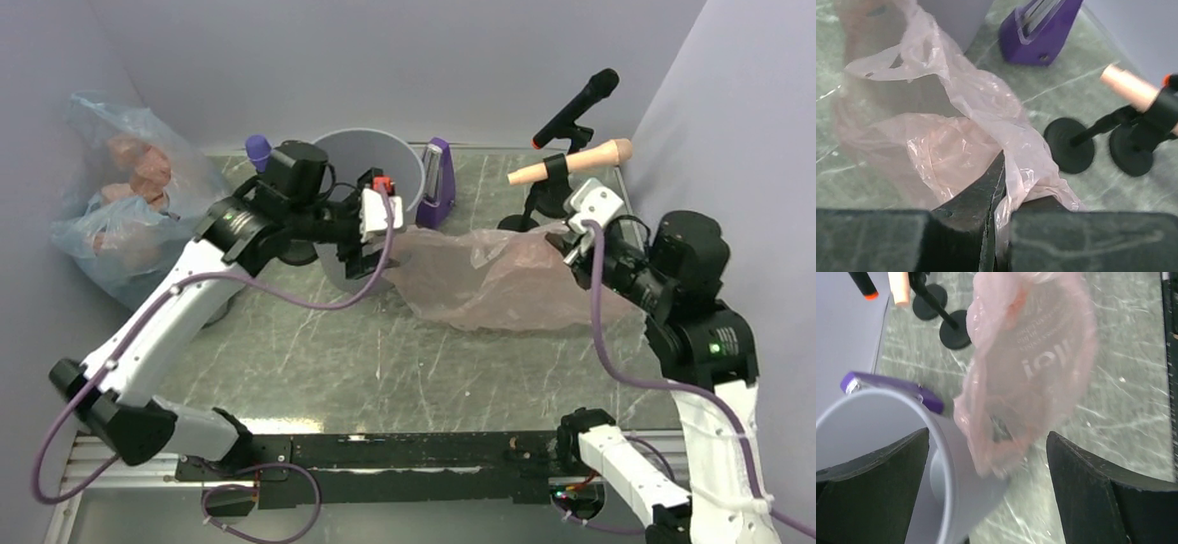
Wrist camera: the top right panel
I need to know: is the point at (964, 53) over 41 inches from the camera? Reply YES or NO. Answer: NO
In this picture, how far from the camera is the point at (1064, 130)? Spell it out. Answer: twenty-three inches
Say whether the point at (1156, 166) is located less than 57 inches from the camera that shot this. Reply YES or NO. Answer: YES
